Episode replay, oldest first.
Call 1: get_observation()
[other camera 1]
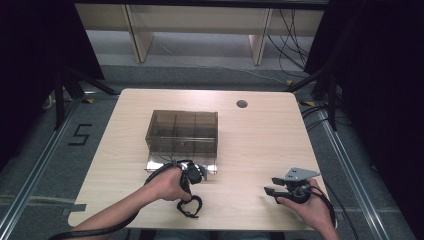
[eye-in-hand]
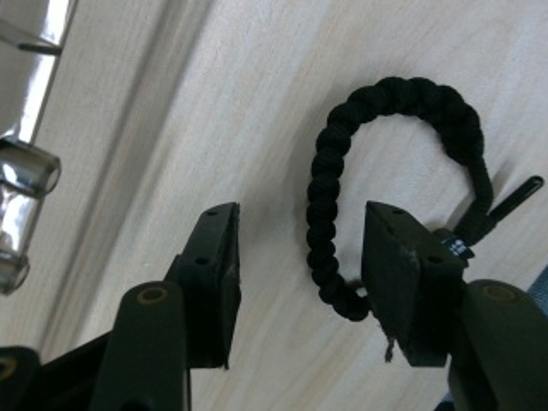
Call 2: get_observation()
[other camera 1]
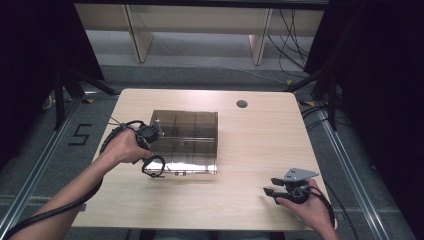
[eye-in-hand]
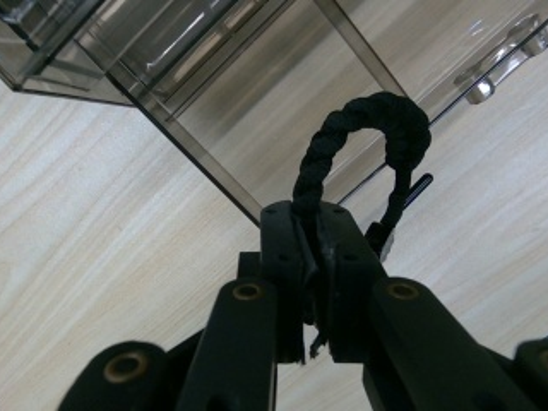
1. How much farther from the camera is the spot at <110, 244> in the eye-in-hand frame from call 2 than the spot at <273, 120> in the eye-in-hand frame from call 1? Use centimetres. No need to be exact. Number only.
8
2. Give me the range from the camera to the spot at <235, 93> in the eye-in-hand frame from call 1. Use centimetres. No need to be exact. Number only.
12
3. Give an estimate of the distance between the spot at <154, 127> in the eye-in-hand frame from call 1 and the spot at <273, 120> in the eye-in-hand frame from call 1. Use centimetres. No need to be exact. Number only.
4
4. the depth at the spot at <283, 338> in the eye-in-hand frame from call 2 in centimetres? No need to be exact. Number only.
8
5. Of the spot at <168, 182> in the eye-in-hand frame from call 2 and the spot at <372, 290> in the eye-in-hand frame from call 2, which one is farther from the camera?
spot at <168, 182> in the eye-in-hand frame from call 2
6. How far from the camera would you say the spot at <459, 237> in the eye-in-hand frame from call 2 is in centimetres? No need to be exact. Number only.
20
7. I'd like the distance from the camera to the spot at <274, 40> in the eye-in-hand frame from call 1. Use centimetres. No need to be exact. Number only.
11
